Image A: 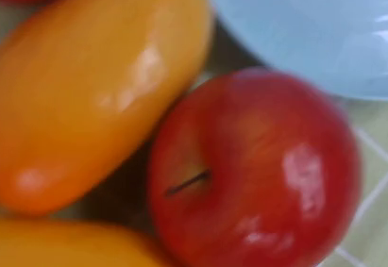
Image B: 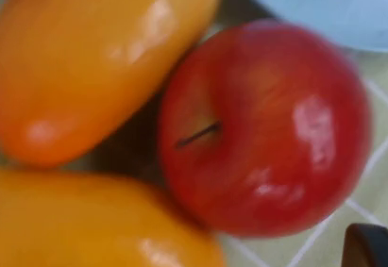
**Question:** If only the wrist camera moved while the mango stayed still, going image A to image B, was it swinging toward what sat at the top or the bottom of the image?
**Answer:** The bottom

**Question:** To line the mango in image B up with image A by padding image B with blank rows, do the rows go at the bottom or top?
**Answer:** Top

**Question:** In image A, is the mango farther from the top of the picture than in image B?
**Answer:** Yes

